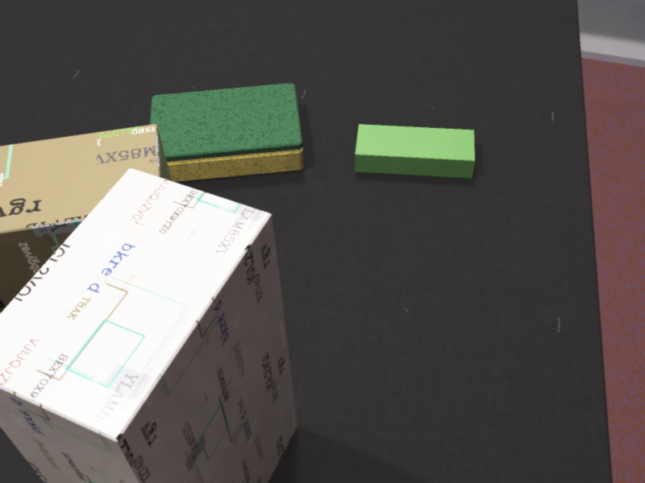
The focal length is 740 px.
From the look of it, the sponge at (229,131) is 50.5 cm from the camera.
From the viewpoint, the spot at pixel (455,63) is farther than the spot at pixel (536,279) by approximately 14.1 cm.
From the camera's viewpoint, the closer of the spot at pixel (629,144) and the spot at pixel (455,259) is the spot at pixel (455,259).
